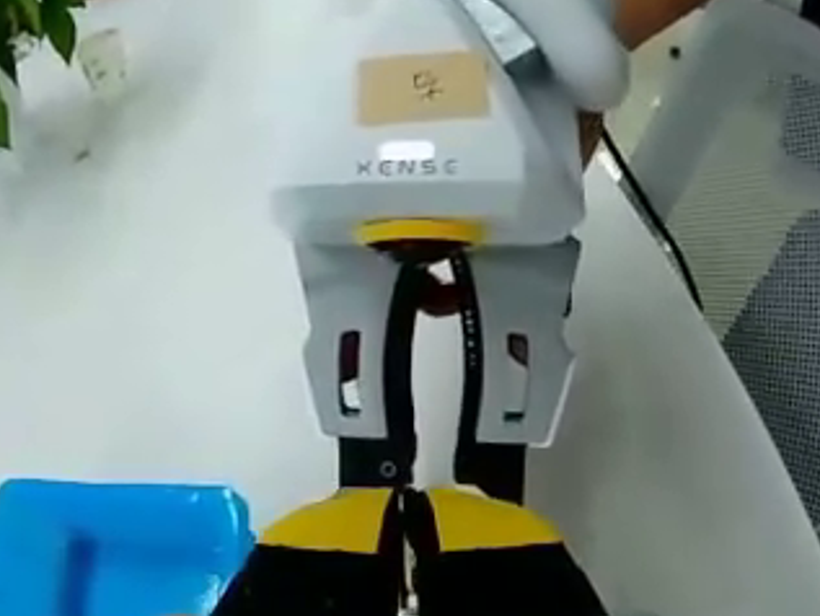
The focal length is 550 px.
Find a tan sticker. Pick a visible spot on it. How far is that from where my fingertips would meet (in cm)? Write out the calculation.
Where the fingertips would meet: at (420, 499), depth: about 11.6 cm
Tan sticker: at (402, 86), depth: about 10.2 cm
Forward = object depth - fingertip depth = 10.2 - 11.6 = -1.4 cm
Right of the fingertips: about -0.4 cm
Down from the fingertips: about -8.8 cm
Total distance = sqrt(forward^2 + right^2 + down^2) = sqrt((-1.4)^2 + (-0.4)^2 + (-8.8)^2) = 8.9 cm
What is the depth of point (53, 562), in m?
0.181
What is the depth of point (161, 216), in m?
0.404
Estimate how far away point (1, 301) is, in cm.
34.4
